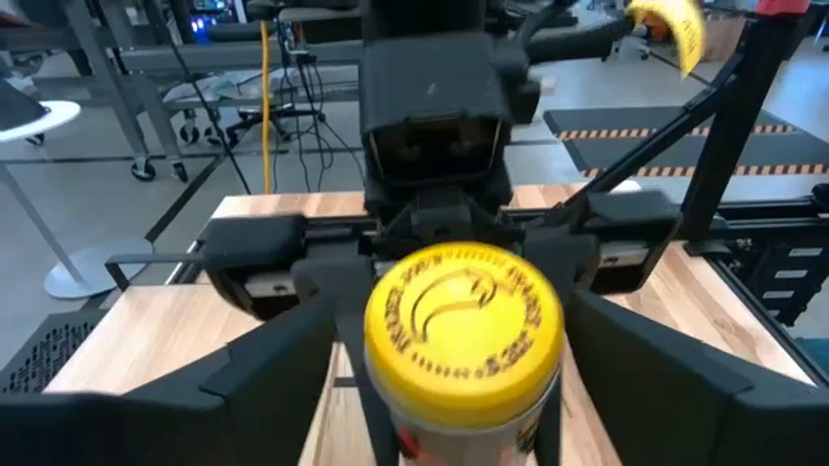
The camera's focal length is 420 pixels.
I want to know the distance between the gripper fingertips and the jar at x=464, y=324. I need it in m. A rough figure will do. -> 0.01
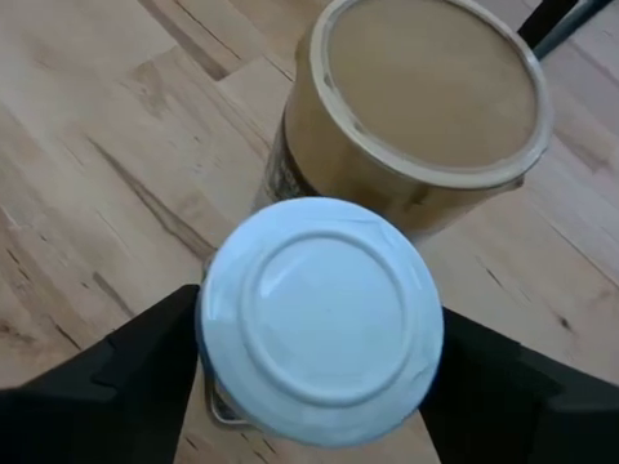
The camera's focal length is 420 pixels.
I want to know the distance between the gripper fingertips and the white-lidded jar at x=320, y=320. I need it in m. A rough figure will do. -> 0.04
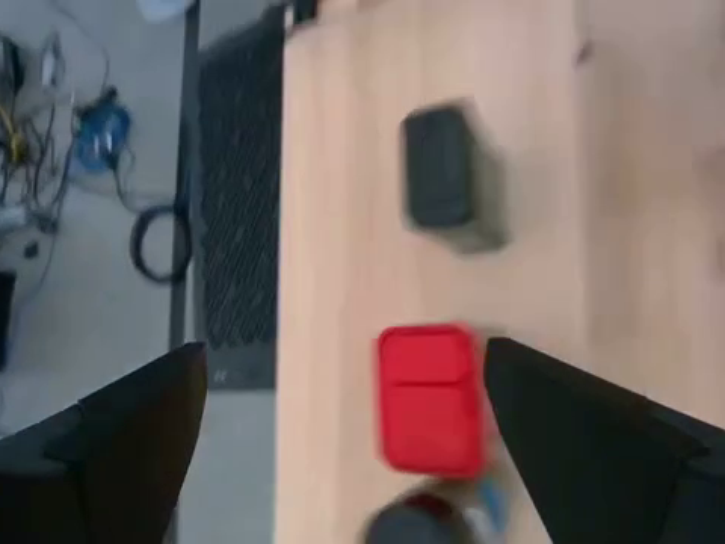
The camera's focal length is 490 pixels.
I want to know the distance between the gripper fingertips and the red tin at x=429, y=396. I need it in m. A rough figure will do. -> 0.12
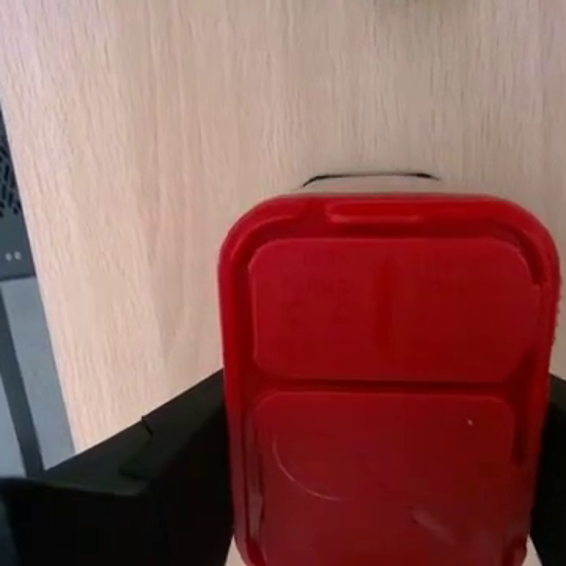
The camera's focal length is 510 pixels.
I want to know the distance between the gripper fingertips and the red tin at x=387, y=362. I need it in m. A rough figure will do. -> 0.04
